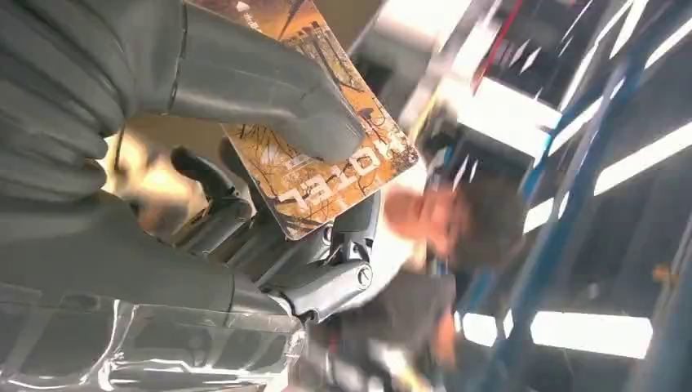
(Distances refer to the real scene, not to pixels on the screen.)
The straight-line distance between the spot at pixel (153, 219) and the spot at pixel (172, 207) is 41 millimetres.
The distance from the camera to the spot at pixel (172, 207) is 601 millimetres.
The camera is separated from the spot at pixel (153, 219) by 568 millimetres.
